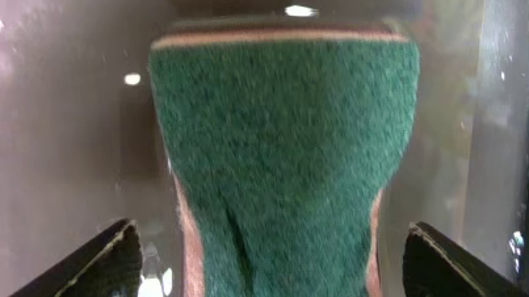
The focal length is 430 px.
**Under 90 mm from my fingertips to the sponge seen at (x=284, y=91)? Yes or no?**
Yes.

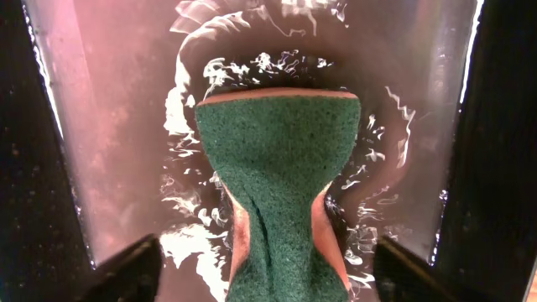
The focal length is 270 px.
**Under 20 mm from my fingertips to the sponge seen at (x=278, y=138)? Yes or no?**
No.

